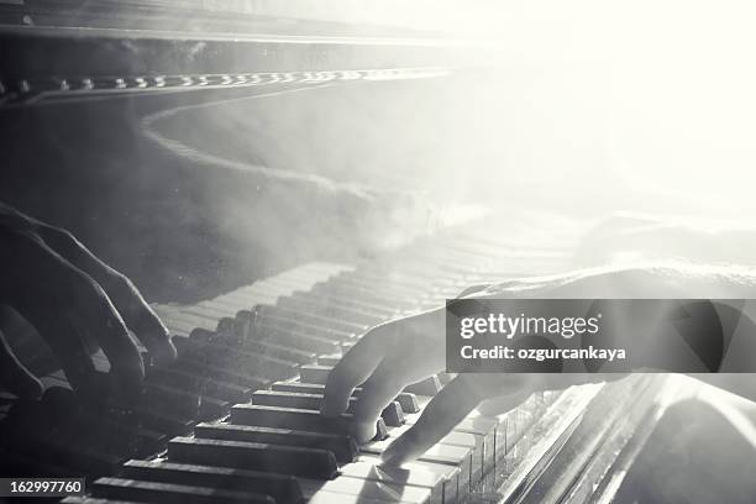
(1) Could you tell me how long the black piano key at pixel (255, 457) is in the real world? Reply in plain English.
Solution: Around 3.3 inches, longest side.
